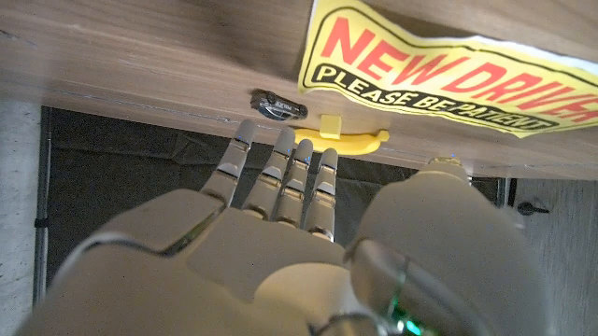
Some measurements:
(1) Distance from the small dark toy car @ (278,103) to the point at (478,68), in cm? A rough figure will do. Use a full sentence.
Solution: The 3D distance between the point at (478,68) and the small dark toy car @ (278,103) comes to 18 centimetres.
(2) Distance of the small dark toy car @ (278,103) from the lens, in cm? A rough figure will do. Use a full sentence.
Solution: From the look of it, the small dark toy car @ (278,103) is 24 centimetres from the camera.
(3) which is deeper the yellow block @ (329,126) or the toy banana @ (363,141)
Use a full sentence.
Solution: Of the yellow block @ (329,126) and the toy banana @ (363,141), the one farther from the camera is the toy banana.
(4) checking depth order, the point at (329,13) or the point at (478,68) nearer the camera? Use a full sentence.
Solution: Of the point at (329,13) and the point at (478,68), the one in front from the camera's view is the point at (329,13).
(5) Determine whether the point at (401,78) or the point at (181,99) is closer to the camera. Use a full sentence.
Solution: Of the point at (401,78) and the point at (181,99), the shallower in depth is the point at (401,78).
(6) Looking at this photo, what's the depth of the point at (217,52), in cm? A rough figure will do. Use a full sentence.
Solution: From the lens, the point at (217,52) is about 17 centimetres away.
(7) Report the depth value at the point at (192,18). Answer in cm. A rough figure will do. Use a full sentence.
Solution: The distance between the camera and the point at (192,18) comes out to 14 centimetres.
